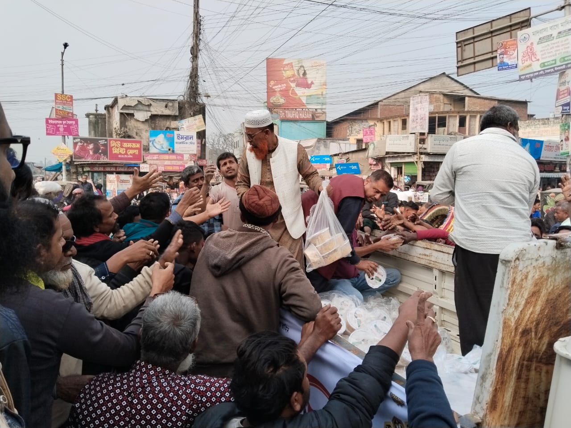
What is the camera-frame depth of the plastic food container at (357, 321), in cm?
263.3
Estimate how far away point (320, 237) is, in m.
3.232
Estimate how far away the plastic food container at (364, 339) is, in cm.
237.7
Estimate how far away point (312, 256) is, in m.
3.227
